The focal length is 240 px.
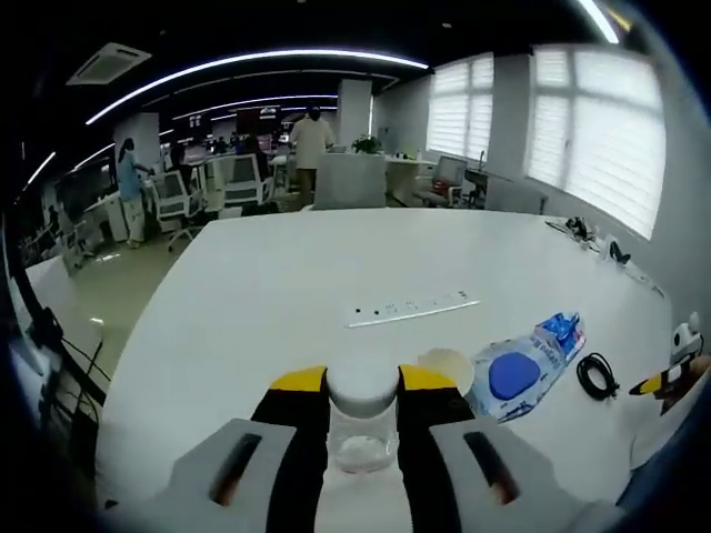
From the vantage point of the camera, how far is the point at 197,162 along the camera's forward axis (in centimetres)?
222.8

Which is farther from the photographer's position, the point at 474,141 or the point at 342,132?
the point at 342,132

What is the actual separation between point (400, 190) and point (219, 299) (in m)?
3.528

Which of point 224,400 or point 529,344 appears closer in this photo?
point 224,400

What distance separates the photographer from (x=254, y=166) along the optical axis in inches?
79.34

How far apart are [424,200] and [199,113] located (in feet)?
10.639

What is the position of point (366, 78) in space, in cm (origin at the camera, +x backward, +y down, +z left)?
(-443.8, -455.1, -7.9)

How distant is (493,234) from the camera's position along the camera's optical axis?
0.790 m

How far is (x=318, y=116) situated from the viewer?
211.4 cm

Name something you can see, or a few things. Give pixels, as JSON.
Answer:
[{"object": "clear water bottle", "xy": [361, 420]}]

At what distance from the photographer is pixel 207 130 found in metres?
2.208

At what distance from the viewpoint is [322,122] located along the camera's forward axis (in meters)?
2.161

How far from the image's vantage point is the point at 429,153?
3.971 metres

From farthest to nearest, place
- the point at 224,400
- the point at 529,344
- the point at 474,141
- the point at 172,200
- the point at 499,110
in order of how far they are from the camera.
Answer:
the point at 474,141 > the point at 499,110 > the point at 172,200 > the point at 529,344 > the point at 224,400

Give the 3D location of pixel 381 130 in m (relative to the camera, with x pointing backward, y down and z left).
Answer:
(-5.714, -3.665, -0.518)

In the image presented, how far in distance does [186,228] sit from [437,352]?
3120 millimetres

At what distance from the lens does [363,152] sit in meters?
3.267

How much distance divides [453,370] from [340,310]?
23.7 centimetres
